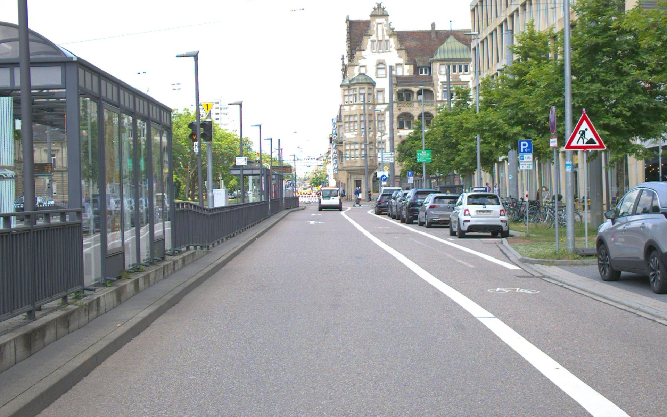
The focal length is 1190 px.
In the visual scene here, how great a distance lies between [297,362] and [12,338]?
2520 millimetres

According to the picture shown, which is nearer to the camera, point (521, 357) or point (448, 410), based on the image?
point (448, 410)

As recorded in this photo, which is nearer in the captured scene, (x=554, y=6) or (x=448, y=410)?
(x=448, y=410)

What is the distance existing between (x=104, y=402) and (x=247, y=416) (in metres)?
1.20

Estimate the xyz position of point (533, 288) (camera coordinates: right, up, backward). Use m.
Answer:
(3.27, -1.36, -19.28)

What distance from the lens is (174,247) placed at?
64.5 ft

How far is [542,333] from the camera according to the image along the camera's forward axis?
12.9 meters

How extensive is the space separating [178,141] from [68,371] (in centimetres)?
1205

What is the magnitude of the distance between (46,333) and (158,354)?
1237mm

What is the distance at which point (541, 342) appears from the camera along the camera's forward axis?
39.8 ft

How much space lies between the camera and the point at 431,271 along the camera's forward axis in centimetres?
2296

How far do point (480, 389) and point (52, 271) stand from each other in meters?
4.21

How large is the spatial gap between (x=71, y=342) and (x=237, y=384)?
2329mm

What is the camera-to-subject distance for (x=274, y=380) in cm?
963

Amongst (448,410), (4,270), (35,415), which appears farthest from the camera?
(4,270)

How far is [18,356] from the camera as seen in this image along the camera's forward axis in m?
9.19

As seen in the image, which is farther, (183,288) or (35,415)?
(183,288)

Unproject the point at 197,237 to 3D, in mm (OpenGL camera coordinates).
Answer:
(-2586, -637, -23084)

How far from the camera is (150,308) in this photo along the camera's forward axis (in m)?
14.2

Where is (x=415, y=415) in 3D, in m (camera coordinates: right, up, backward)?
(0.58, -1.44, -8.17)

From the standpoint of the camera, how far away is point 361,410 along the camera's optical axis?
27.2ft

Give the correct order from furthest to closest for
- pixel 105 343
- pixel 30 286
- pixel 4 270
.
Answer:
pixel 105 343, pixel 30 286, pixel 4 270

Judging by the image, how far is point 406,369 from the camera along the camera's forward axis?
10317 millimetres
